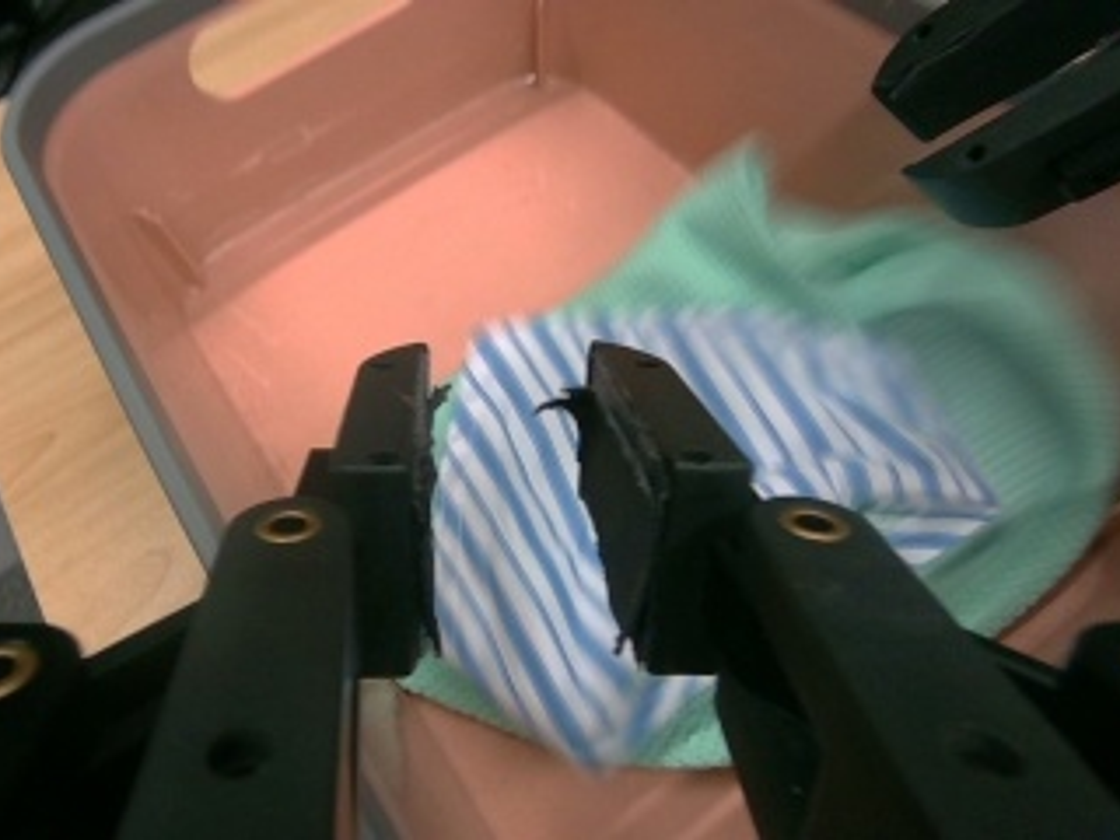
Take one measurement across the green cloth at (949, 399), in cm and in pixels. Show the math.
Physical size ≈ 13.5 cm
Opposite edges: (691, 192), (1100, 521)
Size in the image = √((1100 - 691)² + (521 - 192)²) = 525 px
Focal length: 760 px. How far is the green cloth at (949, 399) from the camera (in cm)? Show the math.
Depth = focal length · physical size / size in the image = 760 · 13.5 / 525 = 19.5 cm
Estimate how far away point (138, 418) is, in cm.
14.8
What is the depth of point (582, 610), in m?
0.17
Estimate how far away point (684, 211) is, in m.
0.23
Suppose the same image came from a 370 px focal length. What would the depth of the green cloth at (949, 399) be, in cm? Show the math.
Depth = focal length · physical size / size in the image = 370 · 13.5 / 525 = 9.5 cm
